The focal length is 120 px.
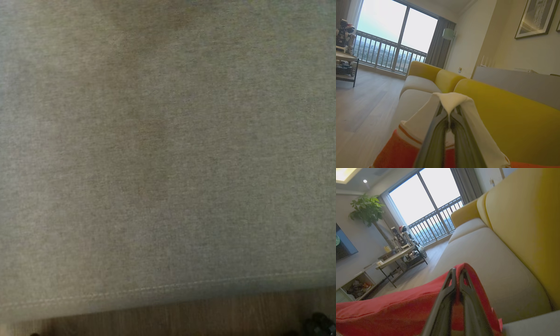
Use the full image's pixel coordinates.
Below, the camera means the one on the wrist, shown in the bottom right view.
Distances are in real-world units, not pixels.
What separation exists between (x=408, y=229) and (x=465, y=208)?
2185mm

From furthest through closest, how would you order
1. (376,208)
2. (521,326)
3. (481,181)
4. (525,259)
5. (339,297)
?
(376,208), (481,181), (339,297), (525,259), (521,326)

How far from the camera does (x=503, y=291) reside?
1.361ft

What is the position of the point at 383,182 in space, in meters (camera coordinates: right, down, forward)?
(-1.796, -1.965, 3.304)

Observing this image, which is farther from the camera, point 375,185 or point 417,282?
point 375,185

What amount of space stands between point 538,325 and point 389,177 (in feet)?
13.60

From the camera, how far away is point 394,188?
3.58 m

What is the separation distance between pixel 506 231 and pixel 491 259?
184 mm

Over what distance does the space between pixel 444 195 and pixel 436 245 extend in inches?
58.86

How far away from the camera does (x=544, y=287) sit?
1.189 feet

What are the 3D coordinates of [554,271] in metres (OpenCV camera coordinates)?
(0.293, 0.053, 0.293)

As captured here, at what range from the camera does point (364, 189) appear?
331.4 centimetres

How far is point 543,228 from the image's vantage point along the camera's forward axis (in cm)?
26.8

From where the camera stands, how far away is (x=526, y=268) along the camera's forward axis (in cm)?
45.4

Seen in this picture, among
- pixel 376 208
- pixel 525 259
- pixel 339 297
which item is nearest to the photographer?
pixel 525 259

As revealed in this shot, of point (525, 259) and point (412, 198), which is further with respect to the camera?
point (412, 198)

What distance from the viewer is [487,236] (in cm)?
99.2

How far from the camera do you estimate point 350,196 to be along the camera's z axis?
3040 millimetres

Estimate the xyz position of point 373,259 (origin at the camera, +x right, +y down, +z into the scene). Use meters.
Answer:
(-1.804, 0.193, 2.926)

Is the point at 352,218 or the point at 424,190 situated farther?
the point at 424,190

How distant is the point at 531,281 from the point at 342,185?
13.064 ft

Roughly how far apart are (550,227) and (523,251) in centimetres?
21.0

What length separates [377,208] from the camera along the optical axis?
3.08 m
